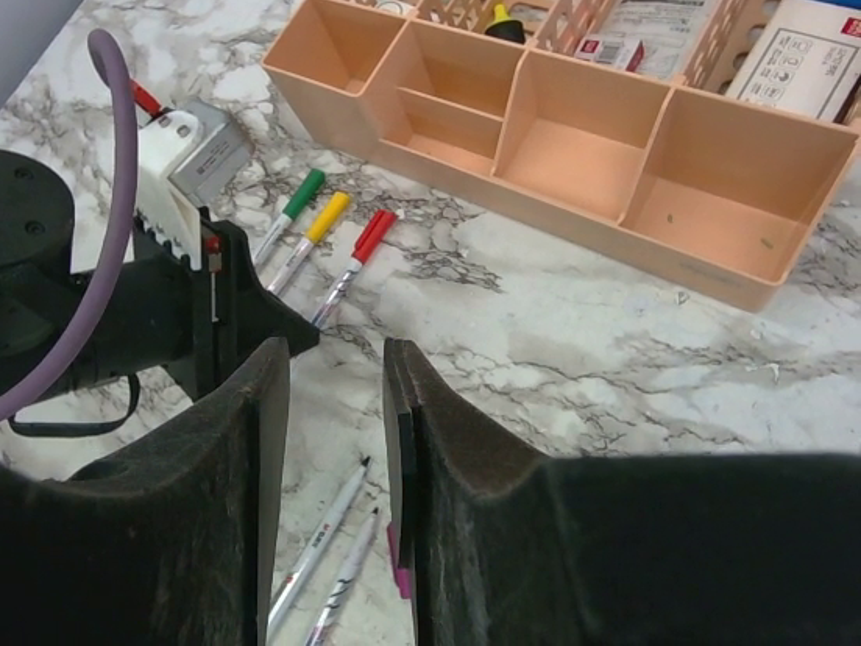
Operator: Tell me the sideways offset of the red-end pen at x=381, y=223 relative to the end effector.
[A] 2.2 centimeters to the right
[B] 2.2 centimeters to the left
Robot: [A]
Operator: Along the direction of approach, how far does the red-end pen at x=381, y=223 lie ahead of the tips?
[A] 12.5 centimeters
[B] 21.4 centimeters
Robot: [B]
